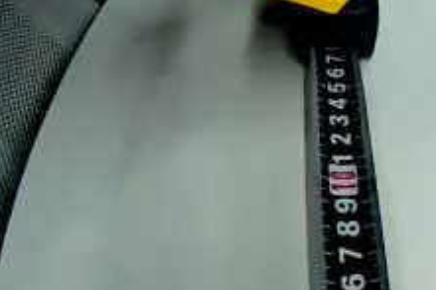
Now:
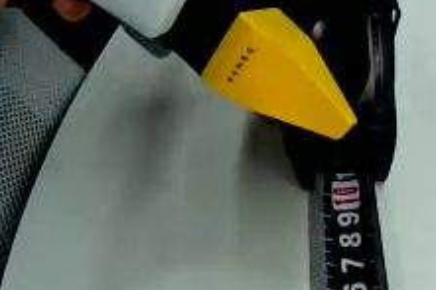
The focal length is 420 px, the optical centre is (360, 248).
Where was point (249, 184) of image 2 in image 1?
[252, 74]
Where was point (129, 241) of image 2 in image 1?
[143, 126]
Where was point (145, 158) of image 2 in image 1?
[158, 63]
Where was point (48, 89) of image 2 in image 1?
[65, 20]
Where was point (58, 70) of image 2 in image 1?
[74, 3]
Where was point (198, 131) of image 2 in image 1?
[207, 39]
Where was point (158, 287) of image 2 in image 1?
[169, 157]
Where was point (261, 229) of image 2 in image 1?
[262, 107]
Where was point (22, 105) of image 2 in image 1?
[40, 34]
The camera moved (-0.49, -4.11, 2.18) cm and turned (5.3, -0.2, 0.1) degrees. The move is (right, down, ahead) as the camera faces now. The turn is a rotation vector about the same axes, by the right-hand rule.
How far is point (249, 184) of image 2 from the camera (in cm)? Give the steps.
In image 1: (252, 74)
Lens distortion: too large to triangulate
Depth by eye ≈ 18.1 cm
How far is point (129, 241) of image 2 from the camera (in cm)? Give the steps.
In image 1: (143, 126)
Lens distortion: too large to triangulate
Depth by eye ≈ 16.9 cm
